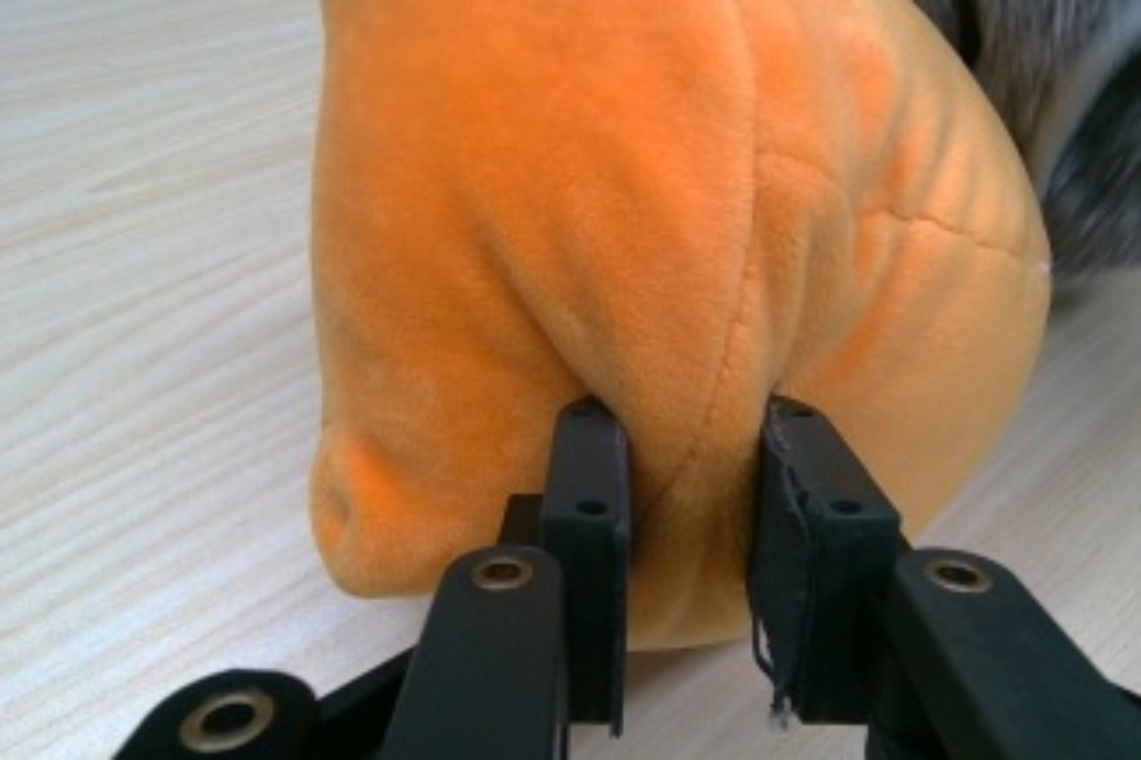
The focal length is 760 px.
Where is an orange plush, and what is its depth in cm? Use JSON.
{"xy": [677, 204], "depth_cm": 8.5}
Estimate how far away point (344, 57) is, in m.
0.095
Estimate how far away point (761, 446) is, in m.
0.094
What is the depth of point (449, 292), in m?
0.094
